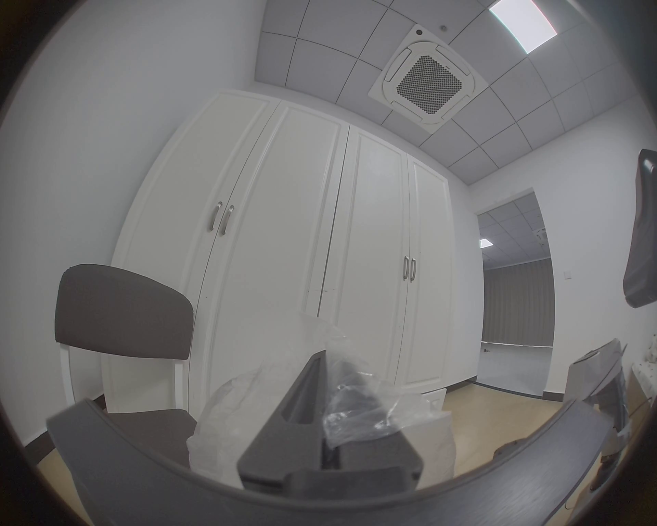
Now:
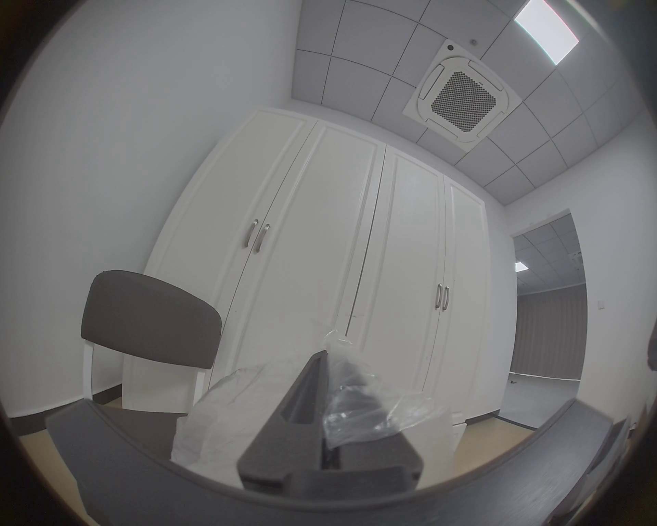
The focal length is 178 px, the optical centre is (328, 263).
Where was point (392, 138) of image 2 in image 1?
[357, 120]
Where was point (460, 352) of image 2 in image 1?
[430, 320]
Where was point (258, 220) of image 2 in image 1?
[222, 203]
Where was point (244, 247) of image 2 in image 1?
[210, 230]
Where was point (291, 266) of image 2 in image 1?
[258, 247]
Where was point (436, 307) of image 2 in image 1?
[404, 278]
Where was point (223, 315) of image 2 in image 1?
[194, 302]
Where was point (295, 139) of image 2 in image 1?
[257, 121]
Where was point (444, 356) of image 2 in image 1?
[416, 325]
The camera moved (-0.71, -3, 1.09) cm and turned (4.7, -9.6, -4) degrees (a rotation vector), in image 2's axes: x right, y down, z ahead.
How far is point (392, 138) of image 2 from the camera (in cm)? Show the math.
Match in image 1: (357, 120)
Lens distortion: too large to triangulate
Estimated depth ≈ 168.7 cm
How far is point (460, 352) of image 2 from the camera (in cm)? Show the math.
Match in image 1: (430, 320)
Lens distortion: too large to triangulate
Estimated depth ≈ 65.3 cm
